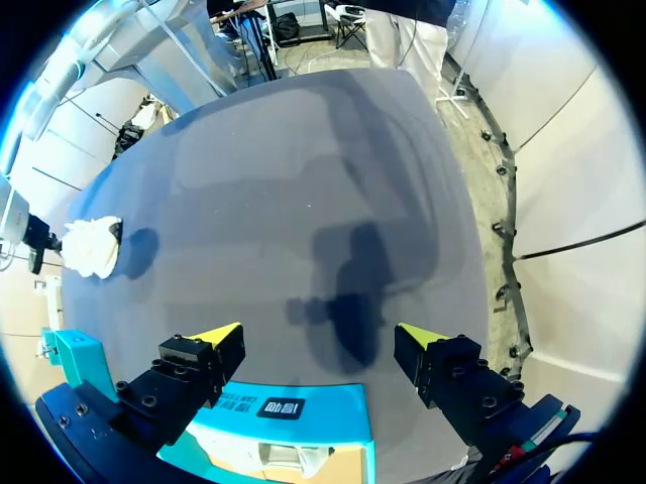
- How far apart are the surface at 261,203 and the surface at 322,155 in real space, point to point? I need it in cm. Just the number.
= 13.2
- Which object lies further away from the lens, the surface at 434,237 or the surface at 451,106?
= surface at 451,106
- Relative to the camera, is the surface at 349,371 nearer than the surface at 261,203? (Y/N)
= Y.
- What's the camera's distance to the surface at 255,248? I need it in cm. Just the number.
= 33.1
